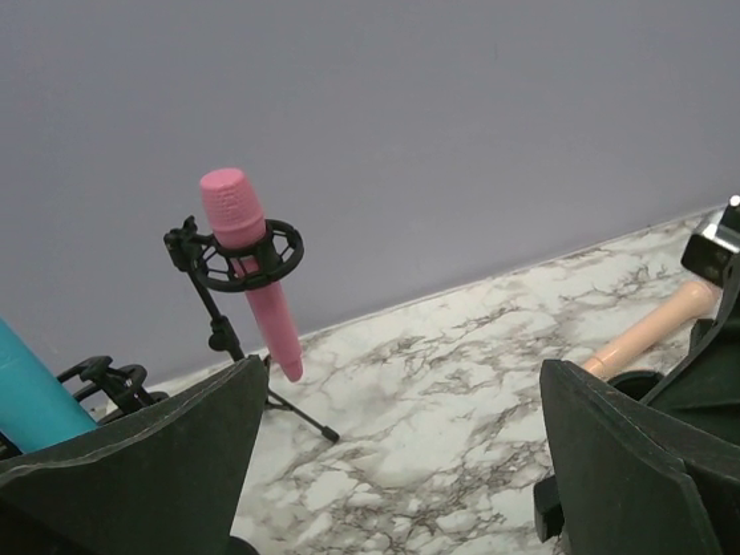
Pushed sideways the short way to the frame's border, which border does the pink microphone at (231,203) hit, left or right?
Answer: left
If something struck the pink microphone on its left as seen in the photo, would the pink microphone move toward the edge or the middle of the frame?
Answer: the middle
